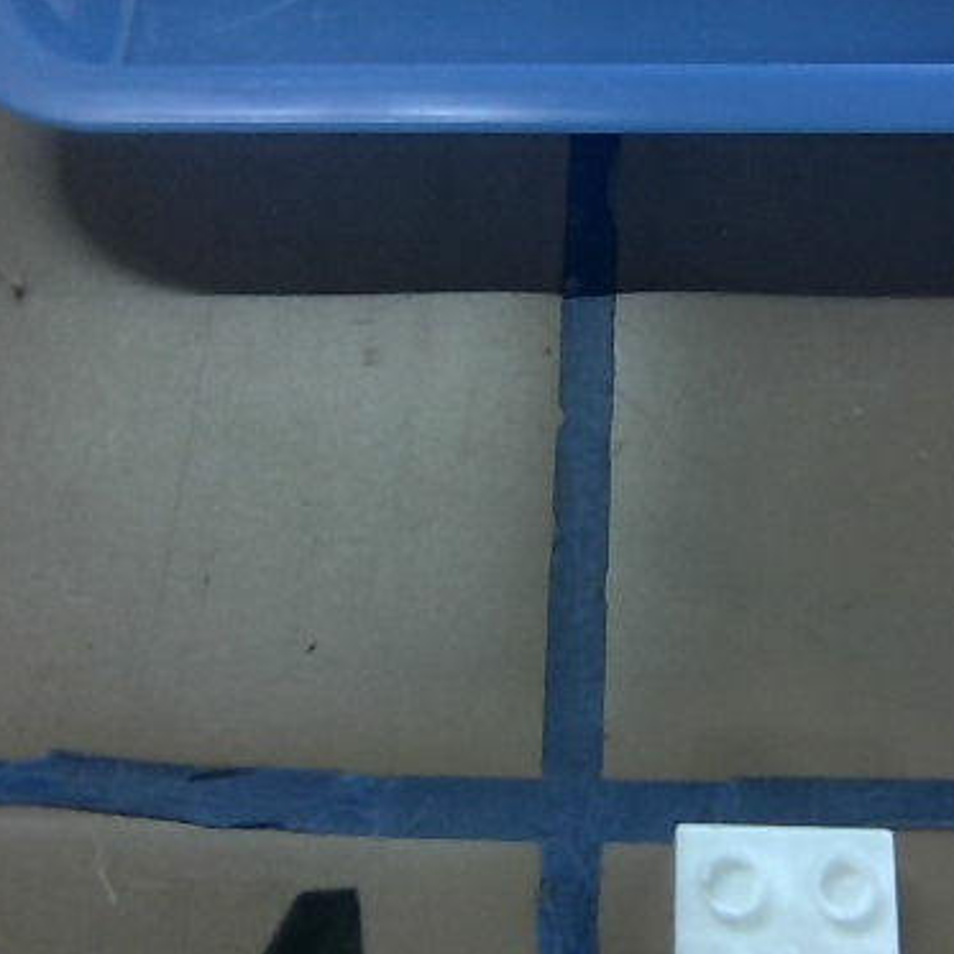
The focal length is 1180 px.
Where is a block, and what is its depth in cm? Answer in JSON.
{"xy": [786, 909], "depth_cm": 17.0}
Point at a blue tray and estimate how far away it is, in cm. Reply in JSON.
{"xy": [410, 1], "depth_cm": 25.3}
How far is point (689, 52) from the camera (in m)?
0.247
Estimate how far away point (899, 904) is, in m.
0.187
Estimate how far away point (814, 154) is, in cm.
23.8
